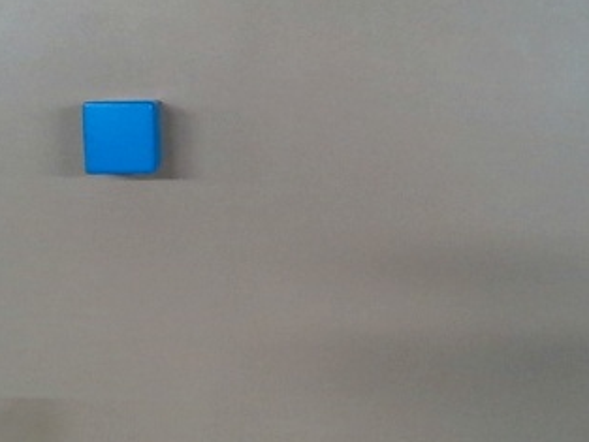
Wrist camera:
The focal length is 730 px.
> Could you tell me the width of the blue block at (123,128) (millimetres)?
Around 53 millimetres across.
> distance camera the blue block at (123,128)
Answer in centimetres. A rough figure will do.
Roughly 50 centimetres.
